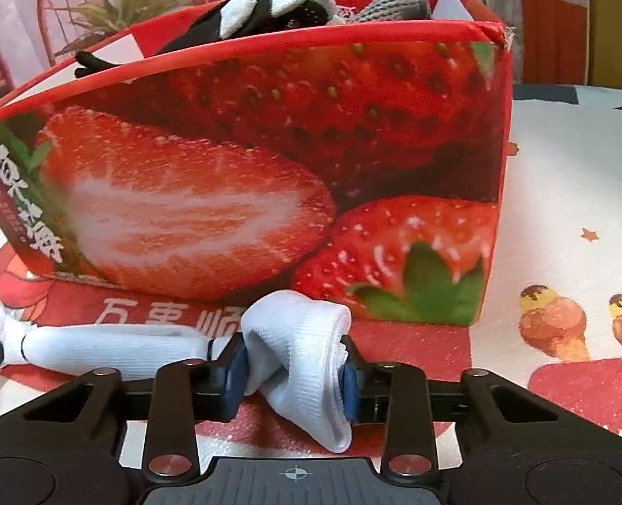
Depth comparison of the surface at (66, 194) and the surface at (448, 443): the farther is the surface at (66, 194).
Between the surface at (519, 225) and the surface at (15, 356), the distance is 12.3 inches.
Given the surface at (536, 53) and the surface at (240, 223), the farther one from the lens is the surface at (536, 53).
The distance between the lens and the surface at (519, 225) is 9.1 inches.
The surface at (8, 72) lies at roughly 26.1 inches from the camera.
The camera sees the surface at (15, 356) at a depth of 7.2 inches.
